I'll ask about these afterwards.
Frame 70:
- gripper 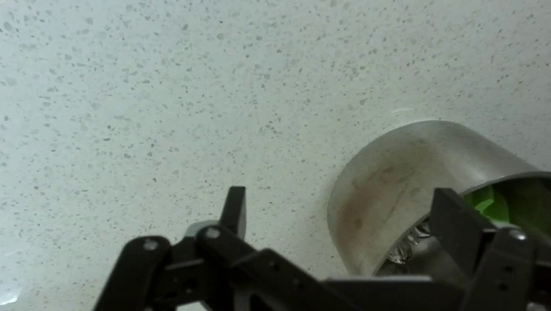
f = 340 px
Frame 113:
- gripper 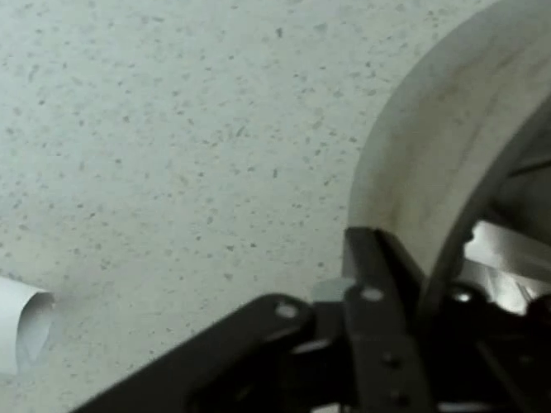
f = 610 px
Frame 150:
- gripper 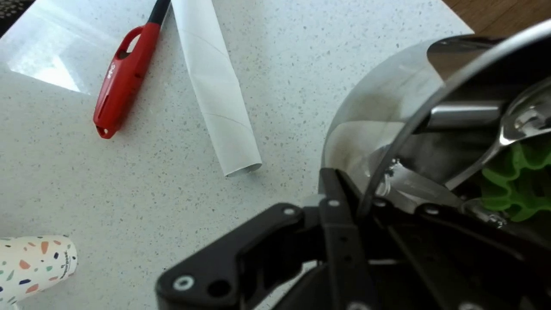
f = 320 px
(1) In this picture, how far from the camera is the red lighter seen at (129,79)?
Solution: 38.2 cm.
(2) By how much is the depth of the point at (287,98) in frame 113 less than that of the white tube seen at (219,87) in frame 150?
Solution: 7.1 cm.
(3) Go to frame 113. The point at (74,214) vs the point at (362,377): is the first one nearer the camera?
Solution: No.
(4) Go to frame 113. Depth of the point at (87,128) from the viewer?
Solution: 27.7 cm.
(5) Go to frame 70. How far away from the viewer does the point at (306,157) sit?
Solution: 28.7 cm.
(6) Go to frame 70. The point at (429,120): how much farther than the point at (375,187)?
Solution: 4.8 cm.
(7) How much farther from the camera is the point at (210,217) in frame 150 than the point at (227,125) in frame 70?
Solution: 10.8 cm.
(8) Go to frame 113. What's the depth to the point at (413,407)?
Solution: 8.7 cm.
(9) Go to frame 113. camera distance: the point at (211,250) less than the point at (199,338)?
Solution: No.
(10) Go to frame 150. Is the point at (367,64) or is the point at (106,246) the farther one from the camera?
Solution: The point at (106,246).
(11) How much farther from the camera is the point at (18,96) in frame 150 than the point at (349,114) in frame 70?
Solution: 19.1 cm.
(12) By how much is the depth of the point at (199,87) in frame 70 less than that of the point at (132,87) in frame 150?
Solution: 14.8 cm.
